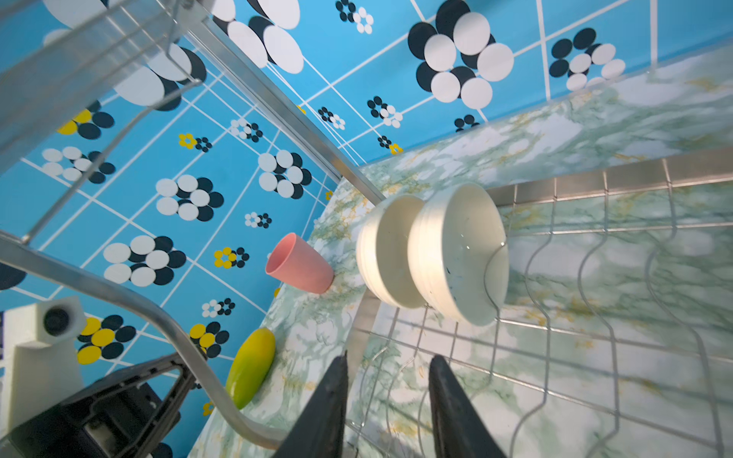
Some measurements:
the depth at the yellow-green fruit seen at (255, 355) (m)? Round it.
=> 0.45 m.
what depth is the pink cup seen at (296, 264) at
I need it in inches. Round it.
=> The pink cup seen at (296, 264) sits about 17 in away.
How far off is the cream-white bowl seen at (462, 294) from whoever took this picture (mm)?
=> 214 mm, roughly.
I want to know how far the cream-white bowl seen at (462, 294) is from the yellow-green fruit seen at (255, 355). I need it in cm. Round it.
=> 40 cm or so.
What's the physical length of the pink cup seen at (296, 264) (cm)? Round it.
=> Roughly 13 cm at its longest.
